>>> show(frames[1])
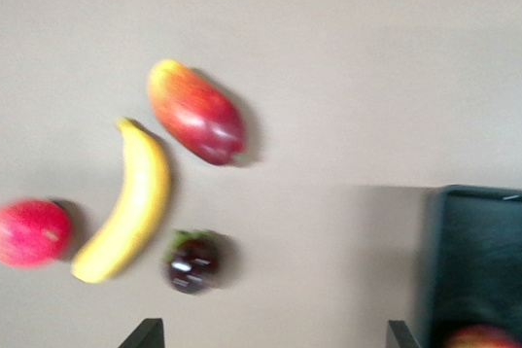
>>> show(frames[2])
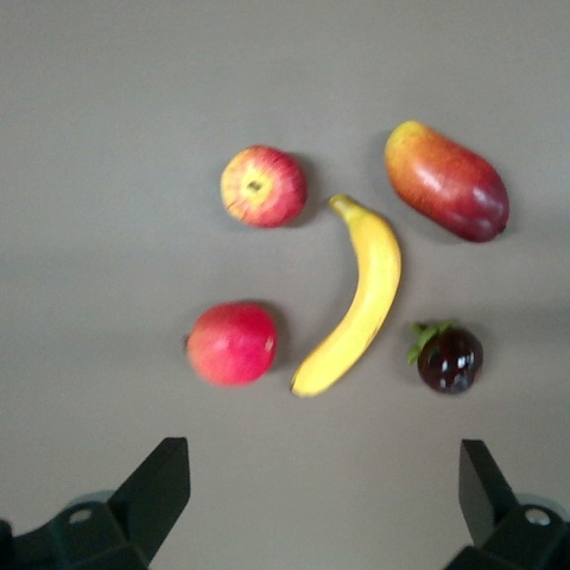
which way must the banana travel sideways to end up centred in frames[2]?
left
